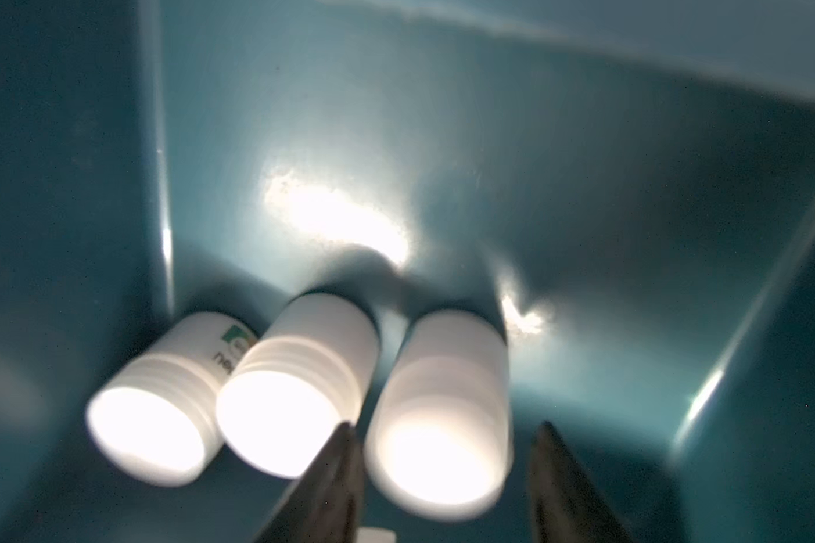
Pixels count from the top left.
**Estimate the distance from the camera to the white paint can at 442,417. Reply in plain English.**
Measured from the camera, the white paint can at 442,417 is 9.2 cm away.

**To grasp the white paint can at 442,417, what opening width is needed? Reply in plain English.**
To grasp the white paint can at 442,417, the gripper must open about 3.4 cm.

